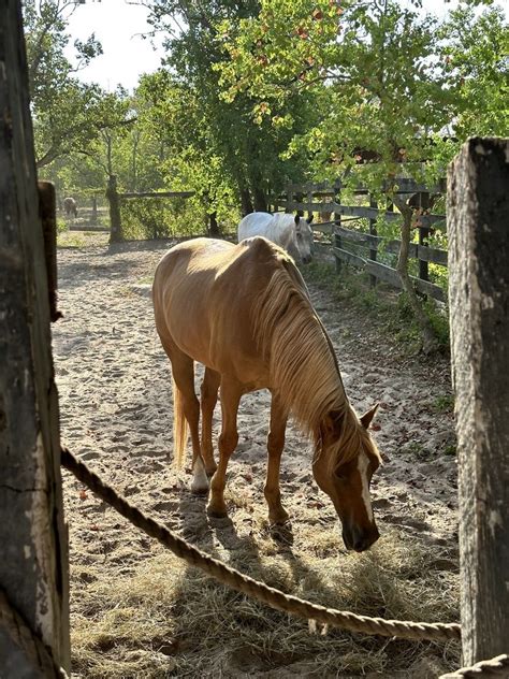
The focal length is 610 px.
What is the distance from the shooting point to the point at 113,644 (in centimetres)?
254

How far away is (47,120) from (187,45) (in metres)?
5.95

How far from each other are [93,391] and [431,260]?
4039 mm

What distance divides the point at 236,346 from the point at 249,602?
4.22 ft

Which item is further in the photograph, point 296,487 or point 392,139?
point 392,139

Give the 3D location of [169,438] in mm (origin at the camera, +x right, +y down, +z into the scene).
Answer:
(-668, 777, 4762)

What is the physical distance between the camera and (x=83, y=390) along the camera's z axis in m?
5.85

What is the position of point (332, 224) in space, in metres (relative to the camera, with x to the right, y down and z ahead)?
(1.52, -2.26, 11.91)

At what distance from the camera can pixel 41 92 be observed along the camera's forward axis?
59.2 ft

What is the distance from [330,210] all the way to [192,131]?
22.0 feet

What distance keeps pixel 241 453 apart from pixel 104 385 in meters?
2.10

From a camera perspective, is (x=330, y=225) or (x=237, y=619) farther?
(x=330, y=225)

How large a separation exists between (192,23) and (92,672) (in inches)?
629

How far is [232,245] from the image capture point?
165 inches

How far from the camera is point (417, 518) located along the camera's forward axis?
3516mm

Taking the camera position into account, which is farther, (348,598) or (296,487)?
(296,487)

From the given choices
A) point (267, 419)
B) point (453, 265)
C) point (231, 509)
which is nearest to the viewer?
point (453, 265)

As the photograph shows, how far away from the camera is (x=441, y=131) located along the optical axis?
6.20 m

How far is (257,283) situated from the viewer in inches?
129

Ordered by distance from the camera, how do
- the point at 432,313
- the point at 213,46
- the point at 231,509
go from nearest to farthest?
the point at 231,509 → the point at 432,313 → the point at 213,46

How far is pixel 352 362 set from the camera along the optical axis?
21.3 ft

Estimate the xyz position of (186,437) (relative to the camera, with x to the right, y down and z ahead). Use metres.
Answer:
(-0.46, 0.66, 4.11)

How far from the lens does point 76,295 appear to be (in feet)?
35.3
